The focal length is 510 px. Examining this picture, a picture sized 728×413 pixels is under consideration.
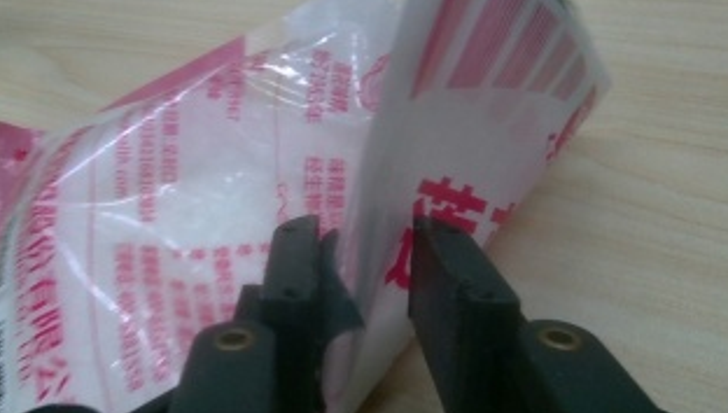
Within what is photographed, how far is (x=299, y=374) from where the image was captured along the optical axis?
75mm

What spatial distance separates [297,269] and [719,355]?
0.116m

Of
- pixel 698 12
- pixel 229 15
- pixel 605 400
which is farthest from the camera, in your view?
pixel 229 15

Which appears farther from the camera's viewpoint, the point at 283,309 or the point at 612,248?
the point at 612,248

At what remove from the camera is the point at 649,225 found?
0.157 m

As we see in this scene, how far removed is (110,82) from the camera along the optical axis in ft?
0.693

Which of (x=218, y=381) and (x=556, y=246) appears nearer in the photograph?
(x=218, y=381)

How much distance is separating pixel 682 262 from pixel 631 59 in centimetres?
8.2

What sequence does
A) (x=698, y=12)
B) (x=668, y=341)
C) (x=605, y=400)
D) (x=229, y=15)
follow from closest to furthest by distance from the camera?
1. (x=605, y=400)
2. (x=668, y=341)
3. (x=698, y=12)
4. (x=229, y=15)

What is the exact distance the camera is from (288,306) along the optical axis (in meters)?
0.073

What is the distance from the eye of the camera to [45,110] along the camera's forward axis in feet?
0.673

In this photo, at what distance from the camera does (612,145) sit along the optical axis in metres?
0.174

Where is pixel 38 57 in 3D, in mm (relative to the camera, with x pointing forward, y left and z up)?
(225, 152, 70)

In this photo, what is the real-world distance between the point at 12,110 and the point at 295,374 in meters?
0.205

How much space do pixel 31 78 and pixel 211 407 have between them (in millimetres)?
225

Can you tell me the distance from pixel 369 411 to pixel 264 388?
8.1 cm

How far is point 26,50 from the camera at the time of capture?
0.230m

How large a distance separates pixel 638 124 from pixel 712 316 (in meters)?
0.067

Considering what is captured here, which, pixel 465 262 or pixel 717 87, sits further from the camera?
pixel 717 87

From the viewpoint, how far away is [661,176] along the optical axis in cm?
16.6

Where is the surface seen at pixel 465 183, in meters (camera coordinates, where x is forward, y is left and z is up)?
(0.103, -0.020, 0.005)

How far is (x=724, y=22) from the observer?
19.9 centimetres

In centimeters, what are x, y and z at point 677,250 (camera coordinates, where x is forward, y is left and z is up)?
(15.2, -8.9, -1.3)
